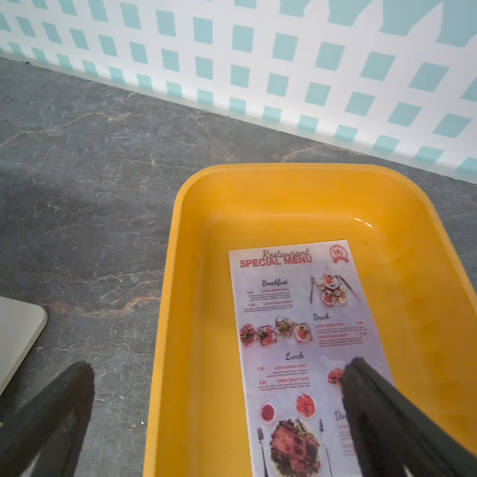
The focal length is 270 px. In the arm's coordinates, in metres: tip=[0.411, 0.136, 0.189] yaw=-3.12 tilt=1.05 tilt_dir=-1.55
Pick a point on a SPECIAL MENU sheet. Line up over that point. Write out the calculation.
SPECIAL MENU sheet: pixel (296, 331)
Where the gripper would land: (217, 406)
Gap right in the picture ≈ 0.079 m
Gap up in the picture ≈ 0.061 m
Picture right, in the arm's axes = (cos(yaw), sin(yaw)) = (cos(-3.12), sin(-3.12)) = (-1.000, -0.022)
Picture up, in the arm's axes = (-sin(yaw), cos(yaw)) = (0.022, -1.000)
Move = gap right * picture right + gap up * picture up = 0.079 * (-1.000, -0.022) + 0.061 * (0.022, -1.000) = (-0.078, -0.063) m
Goal = tip + move = (0.411, 0.136) + (-0.078, -0.063) = (0.333, 0.073) m
Distance to move = sqrt((-0.078)^2 + (-0.063)^2) = 0.100 m
Already lined up (within 0.02 m)? 0.100 >= 0.02, so no
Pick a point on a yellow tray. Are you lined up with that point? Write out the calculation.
Yellow tray: pixel (460, 331)
Where the gripper would land: (217, 406)
Gap right in the picture ≈ 0.204 m
Gap up in the picture ≈ 0.050 m
Picture right, in the arm's axes = (cos(yaw), sin(yaw)) = (cos(-3.12), sin(-3.12)) = (-1.000, -0.022)
Picture up, in the arm's axes = (-sin(yaw), cos(yaw)) = (0.022, -1.000)
Move = gap right * picture right + gap up * picture up = 0.204 * (-1.000, -0.022) + 0.050 * (0.022, -1.000) = (-0.203, -0.054) m
Goal = tip + move = (0.411, 0.136) + (-0.203, -0.054) = (0.208, 0.082) m
Distance to move = sqrt((-0.203)^2 + (-0.054)^2) = 0.210 m
Lined up (within 0.02 m)? 0.210 >= 0.02, so no
